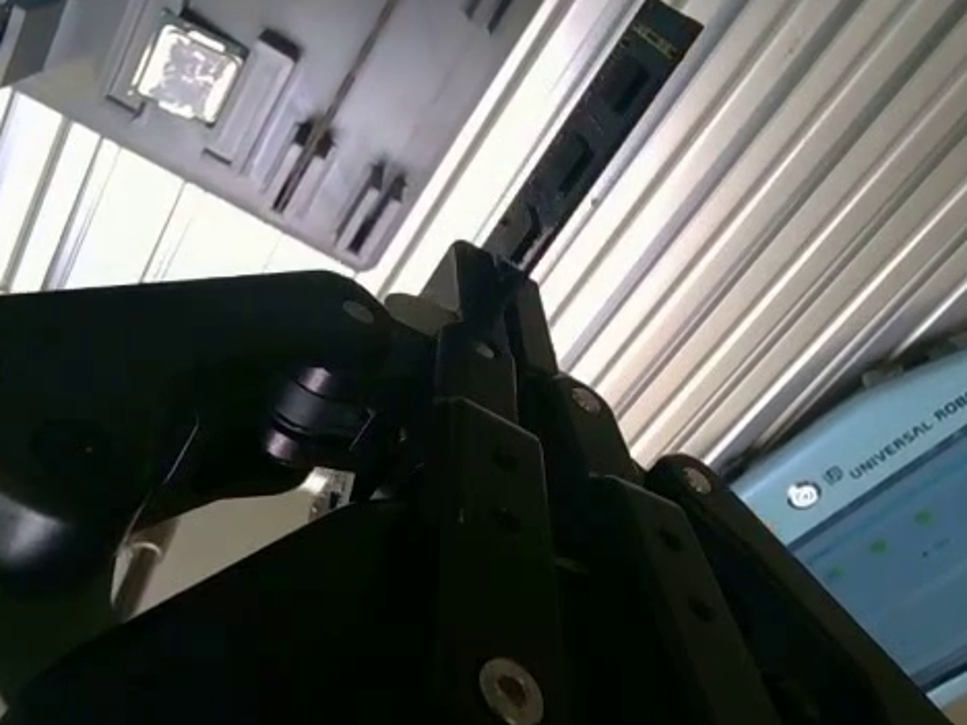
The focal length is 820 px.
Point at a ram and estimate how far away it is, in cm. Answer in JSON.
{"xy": [591, 131], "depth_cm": 14.1}
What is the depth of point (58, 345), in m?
0.081
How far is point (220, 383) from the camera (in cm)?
9.2
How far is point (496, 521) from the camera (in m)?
0.080
